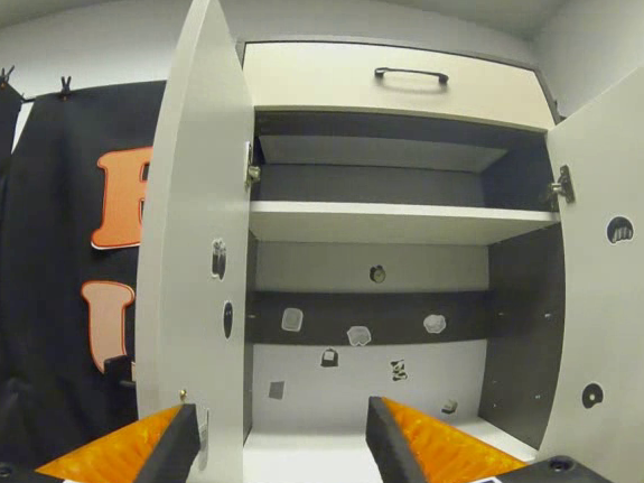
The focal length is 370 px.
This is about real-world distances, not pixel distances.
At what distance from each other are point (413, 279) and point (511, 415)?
28.5 cm

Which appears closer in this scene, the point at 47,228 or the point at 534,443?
the point at 534,443

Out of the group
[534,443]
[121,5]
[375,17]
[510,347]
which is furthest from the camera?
[375,17]

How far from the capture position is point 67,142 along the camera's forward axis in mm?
633

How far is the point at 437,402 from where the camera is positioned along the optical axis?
52.2 centimetres

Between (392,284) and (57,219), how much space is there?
27.89 inches

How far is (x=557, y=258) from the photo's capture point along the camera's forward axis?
0.356 m

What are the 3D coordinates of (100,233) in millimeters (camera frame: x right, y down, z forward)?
(-451, -19, 632)

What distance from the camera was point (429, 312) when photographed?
54.0 cm

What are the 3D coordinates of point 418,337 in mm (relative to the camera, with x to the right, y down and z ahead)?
(156, 172, 537)

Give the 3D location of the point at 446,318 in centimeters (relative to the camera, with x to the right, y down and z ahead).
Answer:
(20.2, 13.9, 54.1)

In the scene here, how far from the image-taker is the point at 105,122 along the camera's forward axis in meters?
0.632

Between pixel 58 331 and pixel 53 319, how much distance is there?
32 mm

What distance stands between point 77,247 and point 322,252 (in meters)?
0.524

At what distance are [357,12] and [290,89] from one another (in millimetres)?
1251

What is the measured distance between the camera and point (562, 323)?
13.03 inches

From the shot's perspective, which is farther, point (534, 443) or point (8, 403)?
point (8, 403)

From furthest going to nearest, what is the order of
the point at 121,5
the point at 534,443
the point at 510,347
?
1. the point at 121,5
2. the point at 510,347
3. the point at 534,443

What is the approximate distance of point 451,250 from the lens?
544 millimetres

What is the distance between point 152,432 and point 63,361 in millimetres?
771

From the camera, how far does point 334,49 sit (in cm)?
36.0

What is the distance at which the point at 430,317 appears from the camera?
540 millimetres

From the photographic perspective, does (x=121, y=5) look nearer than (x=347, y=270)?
No
